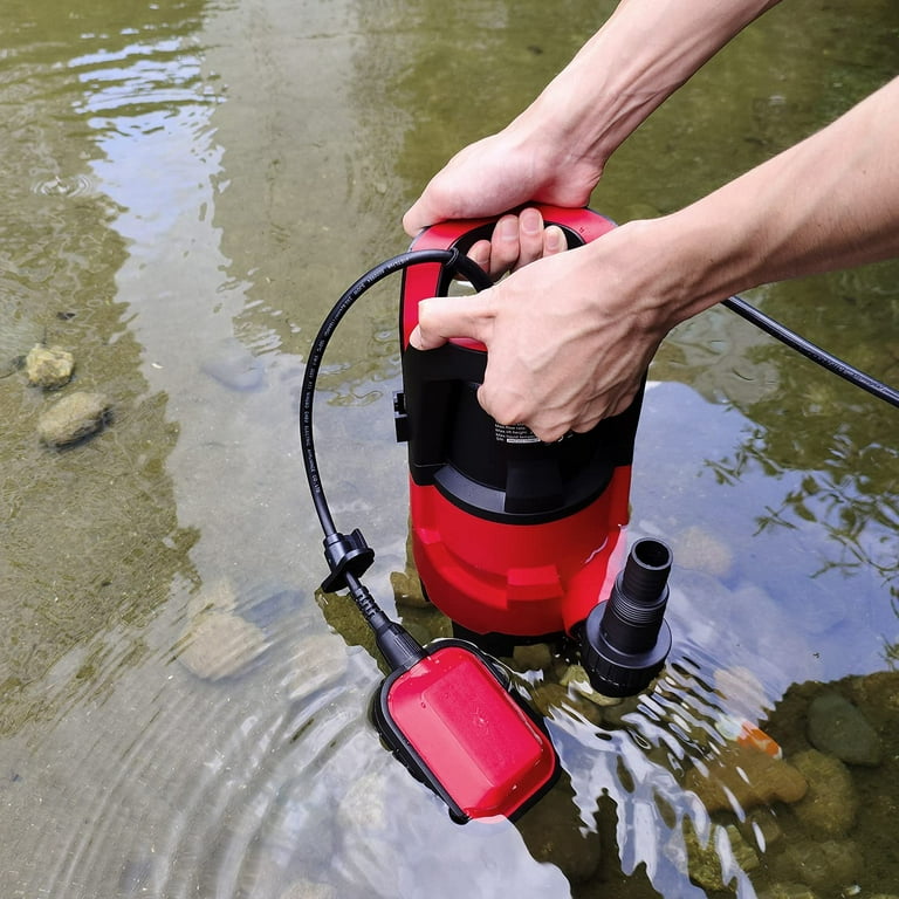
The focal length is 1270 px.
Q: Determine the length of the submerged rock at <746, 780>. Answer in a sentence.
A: The estimated length of the submerged rock at <746, 780> is 7.9 cm.
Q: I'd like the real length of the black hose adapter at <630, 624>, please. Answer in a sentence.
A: Based on the photo, the length of the black hose adapter at <630, 624> is estimated at 9.9 cm.
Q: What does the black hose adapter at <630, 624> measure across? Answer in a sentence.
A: From the image, the width of the black hose adapter at <630, 624> is estimated at 5.1 cm.
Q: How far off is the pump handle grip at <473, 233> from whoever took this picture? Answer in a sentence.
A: The estimated depth of the pump handle grip at <473, 233> from the camera is 82.9 cm.
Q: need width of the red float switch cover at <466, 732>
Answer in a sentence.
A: The width across the red float switch cover at <466, 732> works out to 7.8 cm.
